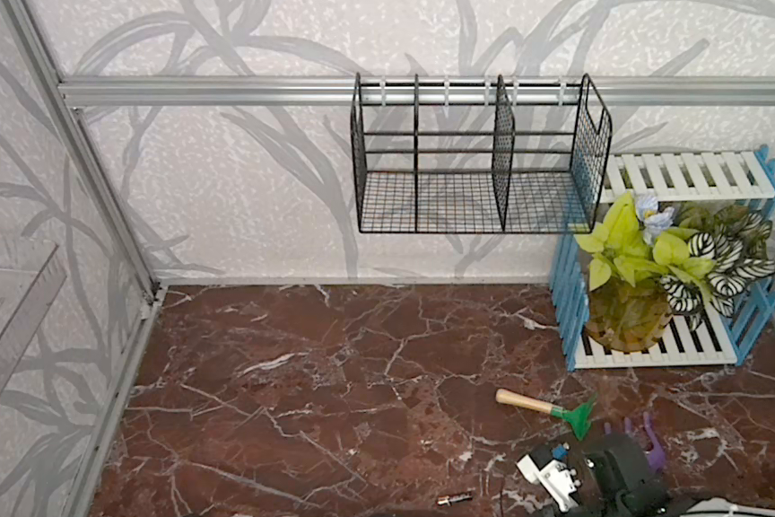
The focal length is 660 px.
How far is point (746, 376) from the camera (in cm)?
110.1
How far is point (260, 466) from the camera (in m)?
0.994
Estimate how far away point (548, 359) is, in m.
1.125
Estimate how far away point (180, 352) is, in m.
1.134
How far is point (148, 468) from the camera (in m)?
0.993
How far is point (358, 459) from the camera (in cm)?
99.7
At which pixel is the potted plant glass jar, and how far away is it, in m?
(657, 266), 0.917 m
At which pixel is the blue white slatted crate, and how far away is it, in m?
(722, 334), 1.134 m
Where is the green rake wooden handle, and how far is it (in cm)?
(578, 416), 104.5 cm
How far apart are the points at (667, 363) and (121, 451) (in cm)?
88.5
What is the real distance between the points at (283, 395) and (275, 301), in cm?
21.8
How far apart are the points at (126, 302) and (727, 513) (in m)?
1.058
